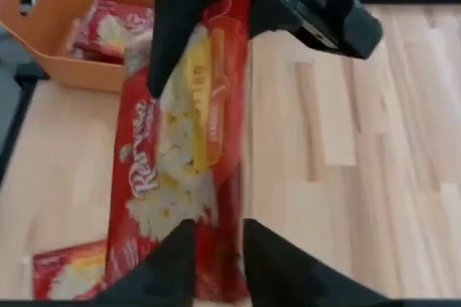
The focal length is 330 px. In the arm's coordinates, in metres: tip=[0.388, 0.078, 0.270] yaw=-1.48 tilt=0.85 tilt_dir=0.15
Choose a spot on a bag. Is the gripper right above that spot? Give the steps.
Bag: pixel (172, 164)
Going straight down, the gripper lands at: (221, 236)
Error right in the image ≈ -0.019 m
Error up in the image ≈ 0.033 m
Image right, in the arm's axes = (cos(yaw), sin(yaw)) = (cos(-1.48), sin(-1.48)) = (0.091, -0.996)
Image up, in the arm's axes = (-sin(yaw), cos(yaw)) = (0.996, 0.091)
Move = error right × image right + error up × image up = -0.019 × (0.091, -0.996) + 0.033 × (0.996, 0.091) = (0.031, 0.022) m
Goal = tip + move = (0.388, 0.078) + (0.031, 0.022) = (0.419, 0.100) m
Length of the move = √(0.031² + 0.022²) = 0.038 m
Lined up (within 0.02 m)? 0.038 ≥ 0.02, so no
